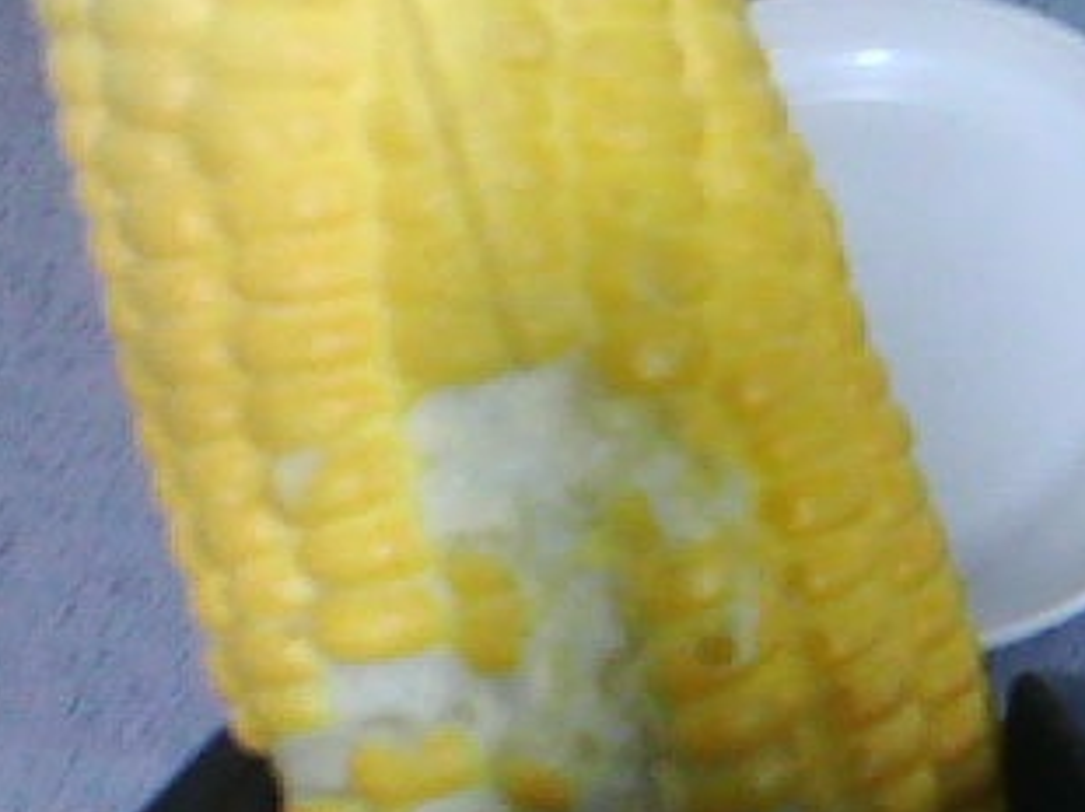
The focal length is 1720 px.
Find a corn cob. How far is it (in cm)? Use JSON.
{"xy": [498, 407], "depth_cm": 9.3}
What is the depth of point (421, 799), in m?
0.095
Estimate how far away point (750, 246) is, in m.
0.097
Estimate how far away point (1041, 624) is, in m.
0.389
